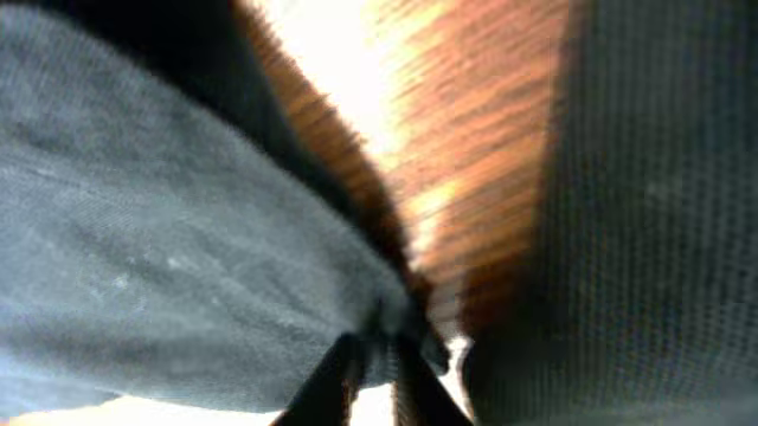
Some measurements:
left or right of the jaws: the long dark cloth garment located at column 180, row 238 Left, I think.
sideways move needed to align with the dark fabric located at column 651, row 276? It's 4.1 cm right.
